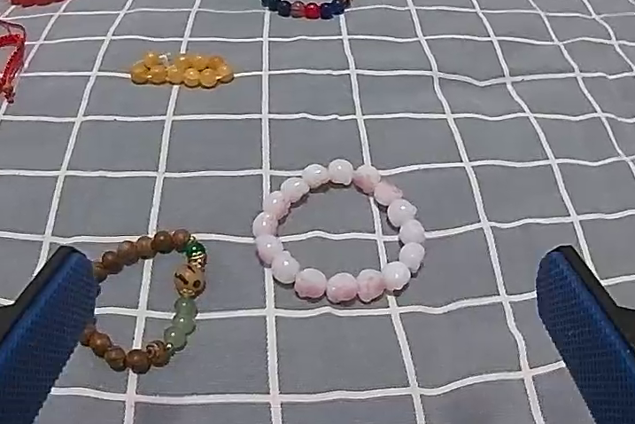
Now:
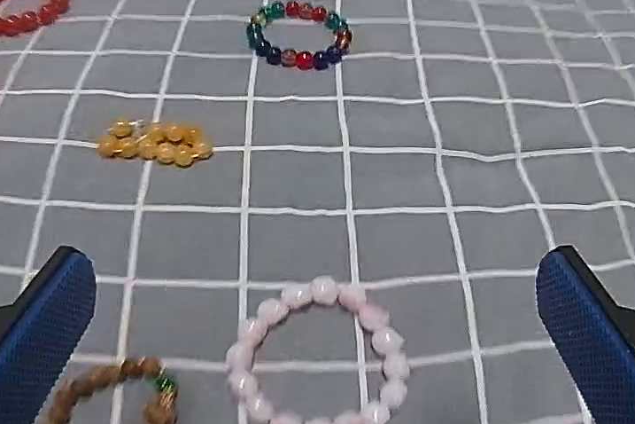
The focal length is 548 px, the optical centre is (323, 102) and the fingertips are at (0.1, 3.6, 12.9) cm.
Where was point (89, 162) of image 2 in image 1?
[121, 88]
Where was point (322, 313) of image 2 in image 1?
[340, 192]
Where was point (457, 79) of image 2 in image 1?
[448, 24]
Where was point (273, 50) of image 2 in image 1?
[283, 3]
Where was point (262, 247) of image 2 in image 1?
[282, 143]
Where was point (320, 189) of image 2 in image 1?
[331, 101]
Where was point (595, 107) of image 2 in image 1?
[575, 44]
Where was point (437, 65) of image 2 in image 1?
[429, 14]
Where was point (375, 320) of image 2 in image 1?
[389, 195]
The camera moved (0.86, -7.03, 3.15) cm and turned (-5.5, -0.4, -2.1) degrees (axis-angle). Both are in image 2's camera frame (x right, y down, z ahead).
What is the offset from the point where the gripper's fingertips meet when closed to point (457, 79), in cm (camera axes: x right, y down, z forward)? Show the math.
Match in image 1: (448, 24)
Lens distortion: small
Without the rotation = (448, 24) rotated by (5.5, 0.4, 2.1) degrees = (458, -26)
Shift in y = -26 - 79 = -105 px
Pixels from centre = -26 - 102 = -128 px
Depth = (focal length * move down - pixels from centre * move ahead) / shift = (548 * (-7.03) - (-128) * 3.15) / (-105) = (-3852.44 - (-403.2)) / (-105) = -3449.24 / (-105) = 32.8 cm
Right of the camera: about 8.2 cm
Down from the camera: about -1.4 cm
From the fingertips = (right, down, depth) - fingertips = (8.2, -1.4, 32.8) - (0.1, 3.6, 12.9) = (8.1, -5.0, 19.9) cm
Is that point where the fingertips would close? no
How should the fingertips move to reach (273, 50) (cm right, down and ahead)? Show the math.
Match in image 1: (283, 3)
Lens distortion: small
Without the rotation = (283, 3) rotated by (5.5, 0.4, 2.1) degrees = (291, -54)
Shift in y = -54 - 50 = -104 px
Pixels from centre = -54 - 102 = -156 px
Depth = (focal length * move down - pixels from centre * move ahead) / shift = (548 * (-7.03) - (-156) * 3.15) / (-104) = (-3852.44 - (-491.4)) / (-104) = -3361.04 / (-104) = 32.3 cm
Right of the camera = (x - centre x) * depth / focal length = (273 - 323) * 32.3 / 548 = -2.9 cm
Down from the camera = (y - centre y) * depth / focal length = (50 - 102) * 32.3 / 548 = -3.1 cm
From the fingertips = (right, down, depth) - fingertips = (-2.9, -3.1, 32.3) - (0.1, 3.6, 12.9) = (-3.0, -6.7, 19.4) cm
Is that point where the fingertips would close? no
